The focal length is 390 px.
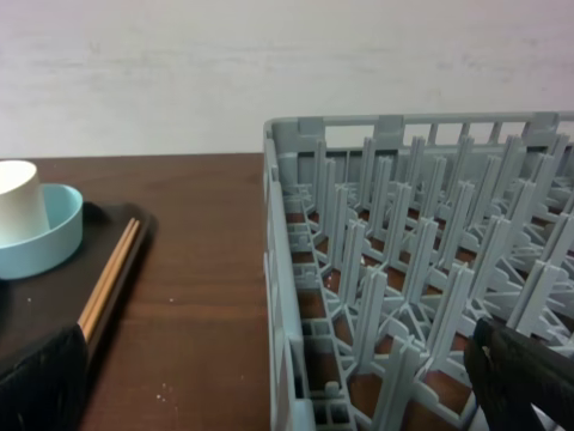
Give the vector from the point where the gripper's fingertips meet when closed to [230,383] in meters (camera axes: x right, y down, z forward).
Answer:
(-0.036, 0.083, 0.175)

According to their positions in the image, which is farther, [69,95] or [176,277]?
[69,95]

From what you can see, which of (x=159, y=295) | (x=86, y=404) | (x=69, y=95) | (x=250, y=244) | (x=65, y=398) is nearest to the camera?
(x=65, y=398)

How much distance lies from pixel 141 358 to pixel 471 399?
226 millimetres

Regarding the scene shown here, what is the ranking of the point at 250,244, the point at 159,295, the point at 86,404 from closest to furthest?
the point at 86,404, the point at 159,295, the point at 250,244

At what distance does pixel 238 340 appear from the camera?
0.30m

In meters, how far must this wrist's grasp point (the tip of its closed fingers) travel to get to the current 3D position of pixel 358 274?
0.21

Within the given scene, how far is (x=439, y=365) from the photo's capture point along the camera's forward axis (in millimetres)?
270

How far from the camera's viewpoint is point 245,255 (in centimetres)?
39.5

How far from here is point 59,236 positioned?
35.2cm

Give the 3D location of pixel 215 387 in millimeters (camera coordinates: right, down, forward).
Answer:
(-50, 119, 267)

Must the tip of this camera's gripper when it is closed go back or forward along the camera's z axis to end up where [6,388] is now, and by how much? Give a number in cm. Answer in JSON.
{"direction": "back", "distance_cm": 2.8}

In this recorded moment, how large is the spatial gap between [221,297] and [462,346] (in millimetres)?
194

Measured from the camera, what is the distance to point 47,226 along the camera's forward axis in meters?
0.37

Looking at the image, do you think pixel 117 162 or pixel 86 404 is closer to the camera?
pixel 86 404

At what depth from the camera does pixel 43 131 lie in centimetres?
57.8

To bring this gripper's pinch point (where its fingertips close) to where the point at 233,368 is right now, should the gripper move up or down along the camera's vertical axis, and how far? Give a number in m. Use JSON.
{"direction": "down", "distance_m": 0.076}

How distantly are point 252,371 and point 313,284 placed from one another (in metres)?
0.10

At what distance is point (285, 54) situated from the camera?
1.787ft

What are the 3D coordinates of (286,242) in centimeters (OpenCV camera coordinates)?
(-0.1, 1.7, 24.1)

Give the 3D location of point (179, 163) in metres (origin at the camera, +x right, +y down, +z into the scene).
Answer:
(-0.163, -0.079, 0.583)

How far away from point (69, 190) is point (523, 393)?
0.42 metres

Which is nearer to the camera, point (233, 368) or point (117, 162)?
point (233, 368)

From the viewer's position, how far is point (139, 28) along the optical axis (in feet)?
1.69

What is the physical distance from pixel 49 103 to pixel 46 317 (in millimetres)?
385

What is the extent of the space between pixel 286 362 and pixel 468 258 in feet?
0.92

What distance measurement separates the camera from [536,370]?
74 mm
